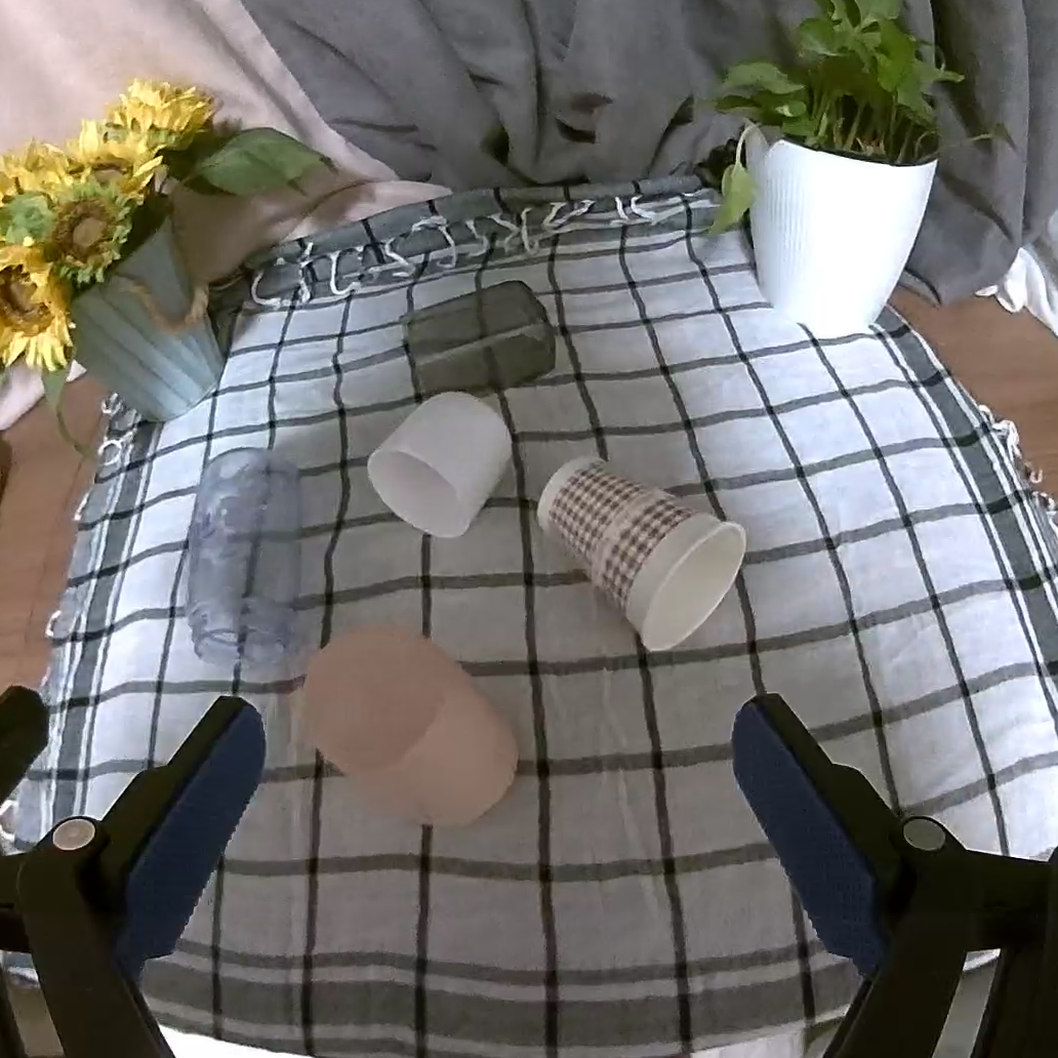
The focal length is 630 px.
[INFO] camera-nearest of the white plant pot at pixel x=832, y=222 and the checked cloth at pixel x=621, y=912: the checked cloth
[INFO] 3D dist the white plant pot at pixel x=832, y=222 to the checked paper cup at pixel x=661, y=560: 26.3 cm
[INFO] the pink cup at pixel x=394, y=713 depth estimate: 21.3 cm
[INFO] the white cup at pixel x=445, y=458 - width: 6.1 cm
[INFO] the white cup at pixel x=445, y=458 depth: 33.1 cm
